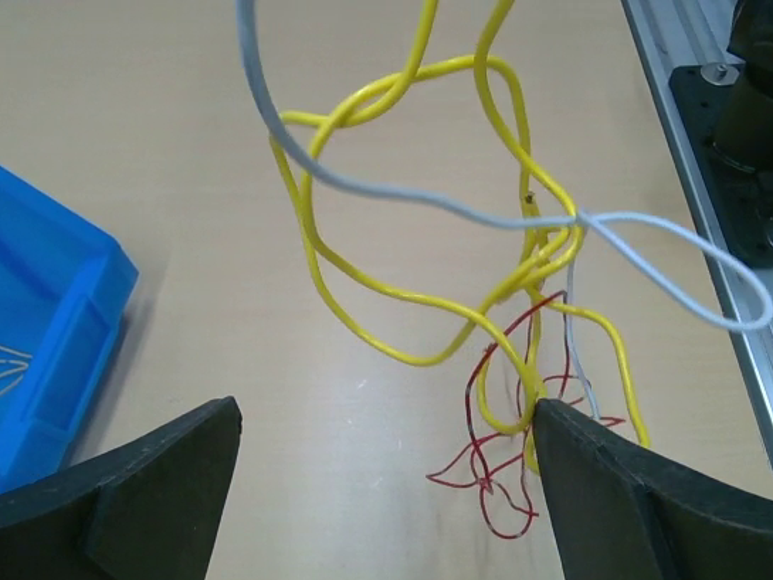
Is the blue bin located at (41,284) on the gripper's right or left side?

Left

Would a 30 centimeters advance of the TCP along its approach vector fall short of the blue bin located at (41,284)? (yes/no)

No

